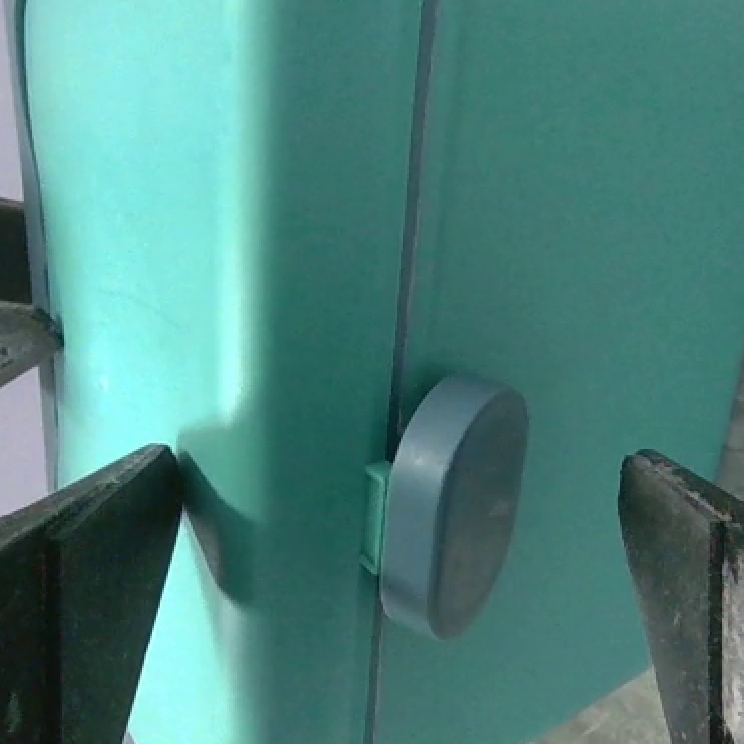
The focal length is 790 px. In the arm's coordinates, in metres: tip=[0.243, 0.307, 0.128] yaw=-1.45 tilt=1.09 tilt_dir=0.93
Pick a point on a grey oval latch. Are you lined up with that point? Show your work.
Grey oval latch: at (454, 502)
Where the gripper would land if it went straight down: (576, 416)
Error right in the image ≈ 0.021 m, after correcting for the viewing angle (in raw pixels, the point is left of the landing spot)
Error up in the image ≈ -0.001 m
Image right, in the arm's axes = (cos(yaw), sin(yaw)) = (cos(-1.45), sin(-1.45)) = (0.121, -0.993)
Image up, in the arm's axes = (-sin(yaw), cos(yaw)) = (0.993, 0.121)
Move = error right × image right + error up × image up = 0.021 × (0.121, -0.993) + (-0.001) × (0.993, 0.121) = (0.002, -0.021) m
Goal = tip + move = (0.243, 0.307) + (0.002, -0.021) = (0.245, 0.286) m
Distance to move = √(0.002² + (-0.021)²) = 0.021 m
Lined up (within 0.02 m)? 0.021 ≥ 0.02, so no
